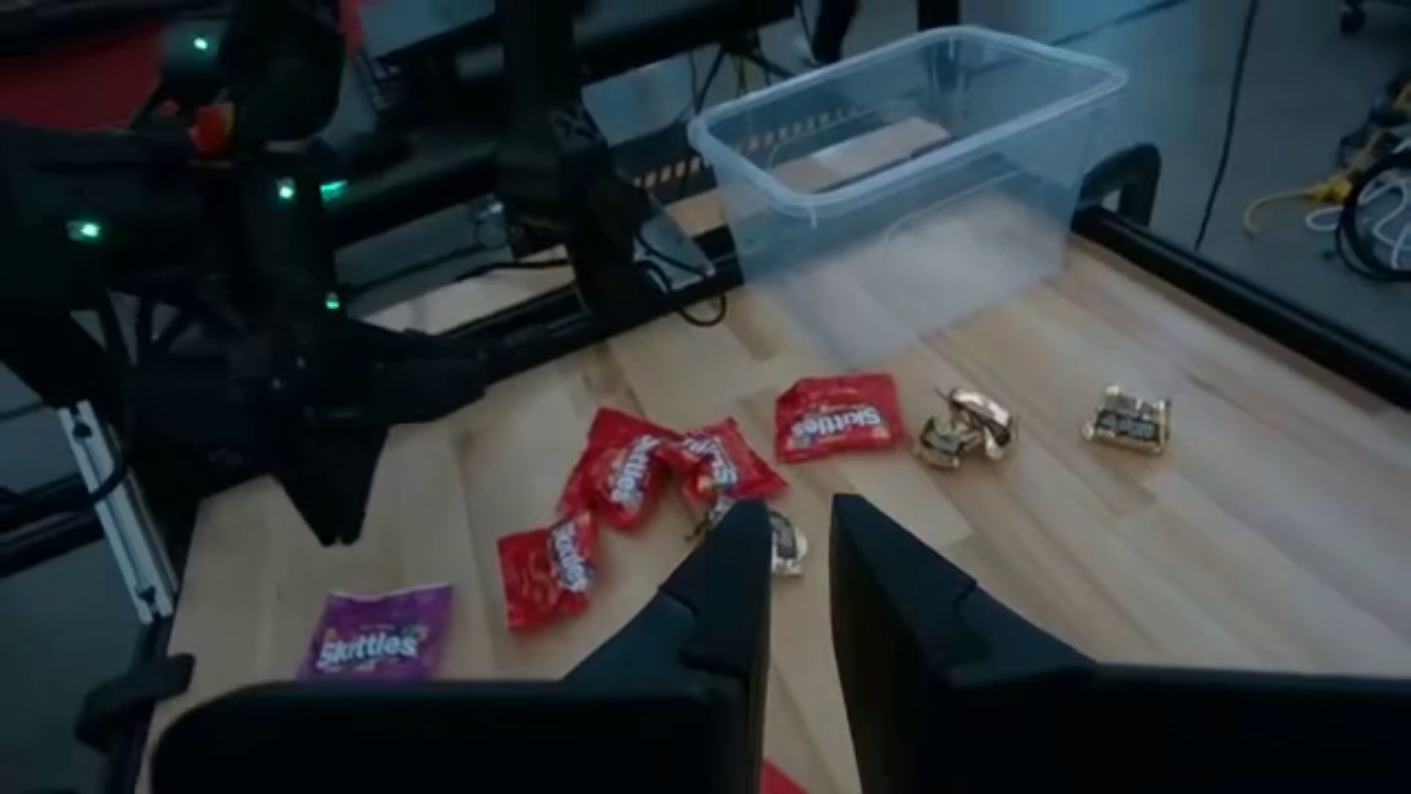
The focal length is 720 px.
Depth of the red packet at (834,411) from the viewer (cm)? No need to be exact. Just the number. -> 48
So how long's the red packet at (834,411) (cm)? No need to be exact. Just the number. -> 8
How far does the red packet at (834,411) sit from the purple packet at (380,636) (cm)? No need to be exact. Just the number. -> 31
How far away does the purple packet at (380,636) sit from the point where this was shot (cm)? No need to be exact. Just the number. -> 41
